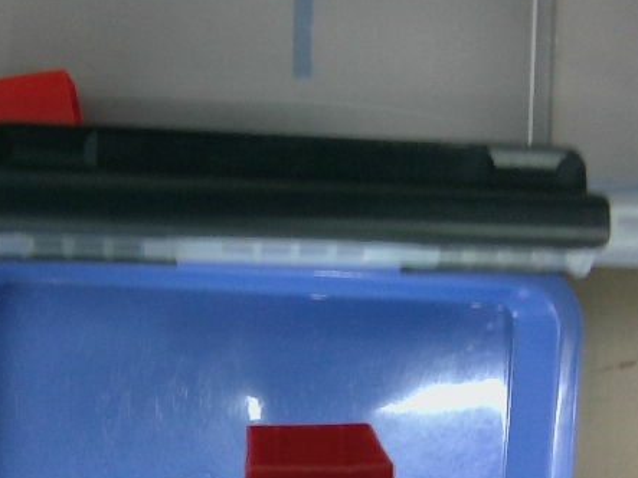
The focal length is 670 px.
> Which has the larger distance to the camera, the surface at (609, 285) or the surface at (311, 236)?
I think the surface at (609, 285).
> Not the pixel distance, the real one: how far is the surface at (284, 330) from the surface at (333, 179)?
Somewhere around 182 millimeters.
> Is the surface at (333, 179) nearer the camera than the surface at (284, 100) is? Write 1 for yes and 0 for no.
1
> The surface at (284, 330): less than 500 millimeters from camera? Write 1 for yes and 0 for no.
1
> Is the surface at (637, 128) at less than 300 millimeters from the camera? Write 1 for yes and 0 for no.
0
